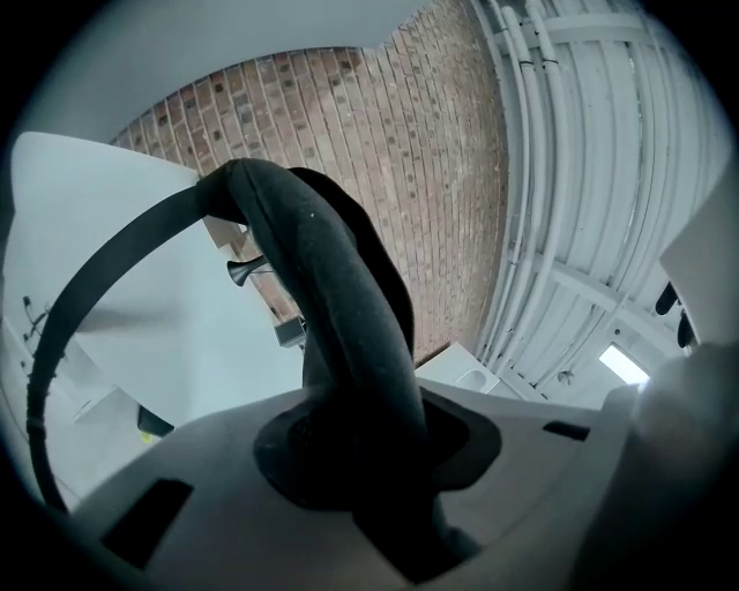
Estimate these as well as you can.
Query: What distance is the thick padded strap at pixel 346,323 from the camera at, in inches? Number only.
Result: 2.8
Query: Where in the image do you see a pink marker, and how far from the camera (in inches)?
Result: no pink marker in this image
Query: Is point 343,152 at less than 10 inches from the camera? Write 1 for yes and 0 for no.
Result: 0
